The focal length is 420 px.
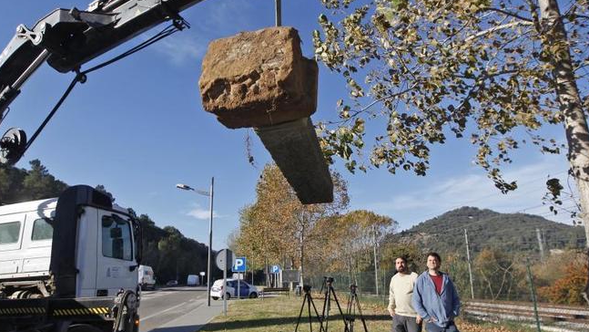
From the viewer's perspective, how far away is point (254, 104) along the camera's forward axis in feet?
6.30

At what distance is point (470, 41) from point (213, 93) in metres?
5.30

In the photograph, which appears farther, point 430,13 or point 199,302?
point 199,302

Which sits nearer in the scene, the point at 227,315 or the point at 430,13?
the point at 430,13

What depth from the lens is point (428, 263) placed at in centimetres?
646

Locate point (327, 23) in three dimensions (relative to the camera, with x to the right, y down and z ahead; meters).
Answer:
(0.47, -2.07, 6.24)

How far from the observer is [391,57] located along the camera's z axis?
239 inches

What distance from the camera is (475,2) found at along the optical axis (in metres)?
5.09

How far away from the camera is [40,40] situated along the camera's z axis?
270 inches

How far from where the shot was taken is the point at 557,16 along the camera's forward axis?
5834mm

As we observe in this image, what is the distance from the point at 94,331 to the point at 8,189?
51.1 metres

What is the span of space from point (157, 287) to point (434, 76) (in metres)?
66.4

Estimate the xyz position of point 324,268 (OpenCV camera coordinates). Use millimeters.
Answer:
(2997, 10297, 42356)

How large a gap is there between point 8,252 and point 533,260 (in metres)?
17.5

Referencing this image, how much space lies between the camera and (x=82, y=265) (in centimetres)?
739

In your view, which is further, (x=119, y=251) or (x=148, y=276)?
(x=148, y=276)

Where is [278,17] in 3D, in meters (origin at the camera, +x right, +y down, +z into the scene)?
(-0.10, -0.85, 2.45)

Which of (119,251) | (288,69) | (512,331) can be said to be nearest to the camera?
(288,69)

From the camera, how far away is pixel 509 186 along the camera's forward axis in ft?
22.8

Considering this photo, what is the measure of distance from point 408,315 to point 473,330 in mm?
6197

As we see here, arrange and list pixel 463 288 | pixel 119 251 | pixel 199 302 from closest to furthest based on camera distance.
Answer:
pixel 119 251, pixel 463 288, pixel 199 302

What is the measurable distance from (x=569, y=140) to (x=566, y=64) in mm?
1051

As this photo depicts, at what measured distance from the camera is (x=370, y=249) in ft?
123
